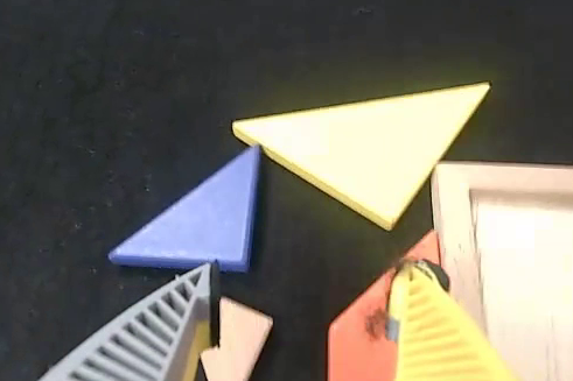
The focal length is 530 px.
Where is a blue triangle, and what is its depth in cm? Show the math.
Position in the image: (197, 231)
Endpoints: (180, 199), (234, 271)
Size in the image = √((234 − 180)² + (271 − 199)²) = 90 px
Actual size ≈ 3.1 cm
Distance = focal length × actual size / size in the image = 530 × 3.1 / 90 = 18.3 cm
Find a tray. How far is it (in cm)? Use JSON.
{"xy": [453, 216], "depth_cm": 17.3}
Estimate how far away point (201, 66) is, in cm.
21.3
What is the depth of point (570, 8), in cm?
20.8
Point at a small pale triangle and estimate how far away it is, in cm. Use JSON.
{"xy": [232, 355], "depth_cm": 15.9}
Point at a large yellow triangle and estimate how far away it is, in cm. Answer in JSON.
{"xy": [371, 146], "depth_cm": 18.6}
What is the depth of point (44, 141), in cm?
20.5
